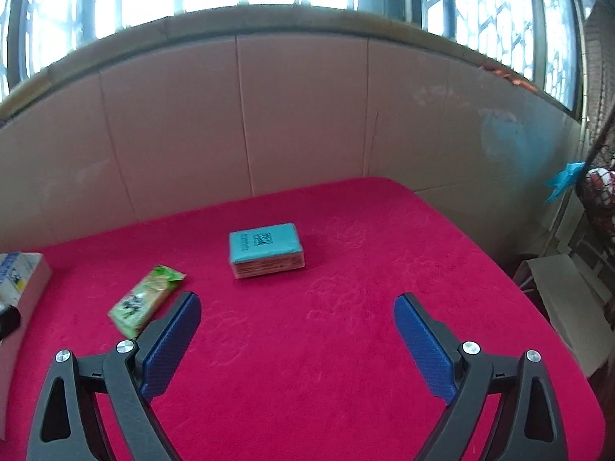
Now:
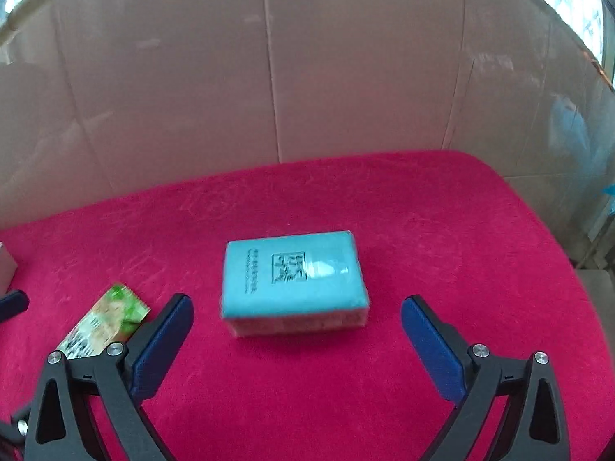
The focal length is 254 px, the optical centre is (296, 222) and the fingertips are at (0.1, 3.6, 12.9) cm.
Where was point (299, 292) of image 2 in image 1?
[268, 248]
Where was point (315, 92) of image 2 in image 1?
[272, 147]
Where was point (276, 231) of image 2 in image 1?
[255, 226]
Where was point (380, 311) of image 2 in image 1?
[315, 261]
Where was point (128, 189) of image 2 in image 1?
[150, 216]
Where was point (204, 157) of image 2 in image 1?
[205, 192]
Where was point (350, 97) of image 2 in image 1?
[294, 149]
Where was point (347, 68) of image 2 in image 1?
[292, 130]
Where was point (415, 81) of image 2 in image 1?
[337, 133]
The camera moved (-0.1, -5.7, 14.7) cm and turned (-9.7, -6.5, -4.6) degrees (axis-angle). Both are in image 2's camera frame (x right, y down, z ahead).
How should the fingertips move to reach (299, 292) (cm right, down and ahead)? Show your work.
Match in image 1: (268, 248)
Lens distortion: small
Without the rotation = (268, 248) rotated by (9.7, 6.5, 4.6) degrees = (297, 204)
Parallax in y = 204 - 292 = -88 px
Pixels from centre = 204 - 222 = -18 px
Depth = (focal length · move down - pixels from centre · move ahead) / parallax = (254 · (-5.7) - (-18) · 14.7) / (-88) = (-1447.8 - (-264.6)) / (-88) = -1183.2 / (-88) = 13.4 cm
Right of the camera = (x - centre x) · depth / focal length = (299 - 296) · 13.4 / 254 = 0.2 cm
Down from the camera = (y - centre y) · depth / focal length = (292 - 222) · 13.4 / 254 = 3.7 cm
From the fingertips = (right, down, depth) - fingertips = (0.2, 3.7, 13.4) - (0.1, 3.6, 12.9) = (0.1, 0.1, 0.5) cm
Would the fingertips close on that exact spot? yes
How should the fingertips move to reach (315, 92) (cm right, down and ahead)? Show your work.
Match in image 1: (272, 147)
Lens distortion: too large to triangulate
Depth ≈ 20.7 cm
Right of the camera ≈ 1.6 cm
Down from the camera ≈ -11.7 cm
From the fingertips = (right, down, depth) - fingertips = (1.6, -11.7, 20.7) - (0.1, 3.6, 12.9) = (1.5, -15.3, 7.8) cm
Would the fingertips close on that exact spot? no
